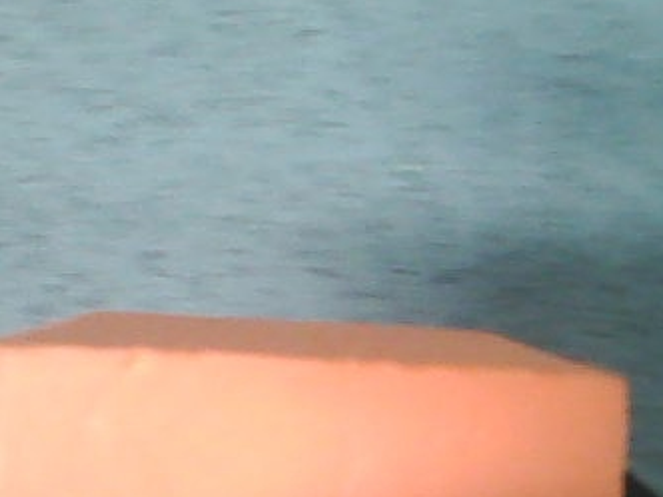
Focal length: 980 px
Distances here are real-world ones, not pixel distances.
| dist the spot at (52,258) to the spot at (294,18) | 0.089 m |
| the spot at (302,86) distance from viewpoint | 0.255 m |
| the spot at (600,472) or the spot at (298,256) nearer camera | The spot at (600,472) |
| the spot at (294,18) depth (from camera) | 0.258 m |
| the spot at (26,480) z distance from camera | 0.084 m |
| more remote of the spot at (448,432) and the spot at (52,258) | The spot at (52,258) |
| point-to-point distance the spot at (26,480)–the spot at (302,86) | 0.182 m |
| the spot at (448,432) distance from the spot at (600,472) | 0.014 m |
